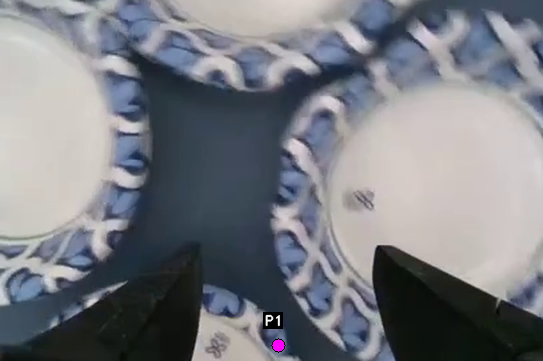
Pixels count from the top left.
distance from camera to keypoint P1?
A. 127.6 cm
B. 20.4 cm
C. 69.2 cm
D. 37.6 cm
B

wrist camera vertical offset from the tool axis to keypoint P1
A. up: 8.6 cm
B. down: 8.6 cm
B

